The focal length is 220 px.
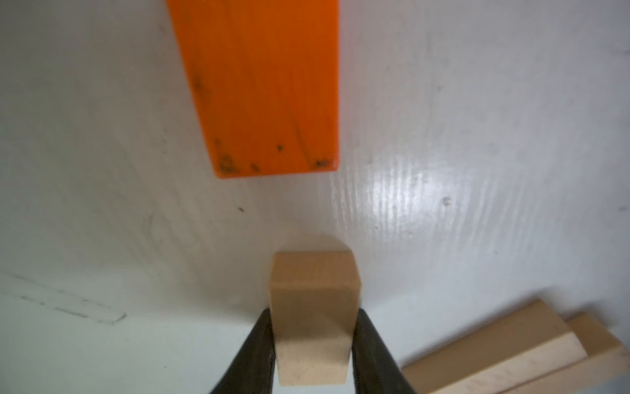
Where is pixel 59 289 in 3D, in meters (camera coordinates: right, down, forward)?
(-0.096, 0.033, 0.083)

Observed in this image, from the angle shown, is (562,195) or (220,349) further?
(220,349)

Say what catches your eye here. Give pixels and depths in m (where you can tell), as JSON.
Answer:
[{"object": "beige block", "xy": [313, 289], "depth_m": 0.070}, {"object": "orange block", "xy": [269, 85]}]

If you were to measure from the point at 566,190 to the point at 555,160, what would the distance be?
0.51 inches

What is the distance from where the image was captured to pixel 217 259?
7.8 centimetres

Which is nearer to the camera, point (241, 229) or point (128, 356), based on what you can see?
point (241, 229)

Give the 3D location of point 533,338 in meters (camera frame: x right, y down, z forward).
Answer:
(0.091, 0.055, 0.090)

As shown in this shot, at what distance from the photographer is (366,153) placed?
62 mm

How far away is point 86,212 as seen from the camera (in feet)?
0.224

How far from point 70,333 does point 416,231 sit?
149 mm

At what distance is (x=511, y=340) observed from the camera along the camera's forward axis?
0.094m

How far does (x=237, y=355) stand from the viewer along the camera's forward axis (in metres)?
0.067

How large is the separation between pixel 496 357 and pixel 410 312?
4.0 centimetres

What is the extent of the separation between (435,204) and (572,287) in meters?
0.080

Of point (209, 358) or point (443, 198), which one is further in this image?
point (209, 358)

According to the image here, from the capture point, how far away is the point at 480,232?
7.6 cm

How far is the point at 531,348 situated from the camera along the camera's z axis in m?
0.089

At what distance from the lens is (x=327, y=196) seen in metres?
0.068
